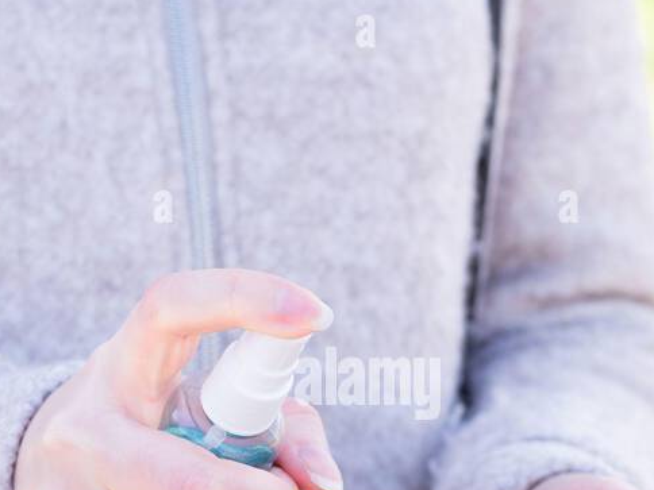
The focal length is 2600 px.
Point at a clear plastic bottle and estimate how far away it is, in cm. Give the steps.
Position in the image: (238, 401)
Opposite edges: (197, 444), (308, 335)
Apparent span = √((308 − 197)² + (444 − 335)²) = 156 px
Actual span ≈ 4.1 cm
Depth = focal length × actual span / apparent span = 2600 × 4.1 / 156 = 68.3 cm
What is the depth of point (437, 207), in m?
0.851
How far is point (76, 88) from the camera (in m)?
0.801
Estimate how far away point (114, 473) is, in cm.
67.4
